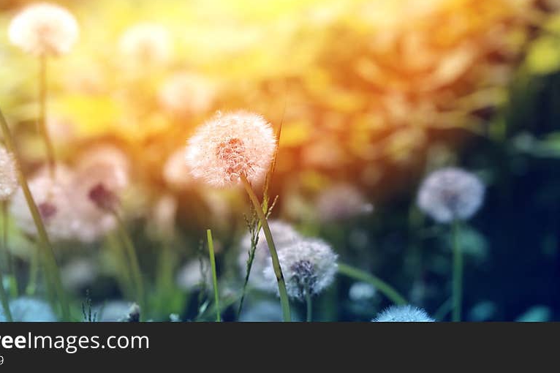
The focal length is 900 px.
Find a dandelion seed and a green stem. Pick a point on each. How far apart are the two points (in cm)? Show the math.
Dandelion seed: pixel (231, 148), depth ≈ 48.0 cm
Green stem: pixel (36, 216), depth ≈ 50.7 cm
Difference in the image plane ≈ 11.6 cm
Depth difference = 50.7 - 48.0 = 2.7 cm
Total distance = sqrt(difference in the image plane^2 + depth difference^2) = sqrt(11.6^2 + 2.7^2) = 11.9 cm
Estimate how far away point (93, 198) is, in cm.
62.4
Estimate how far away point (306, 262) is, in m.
0.530
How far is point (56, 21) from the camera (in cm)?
57.9
